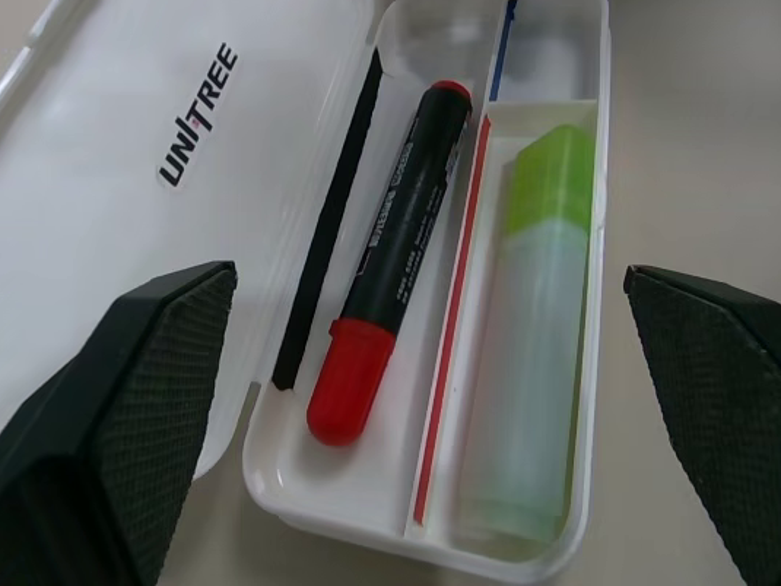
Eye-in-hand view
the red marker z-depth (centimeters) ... 14.4
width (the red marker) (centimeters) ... 1.5
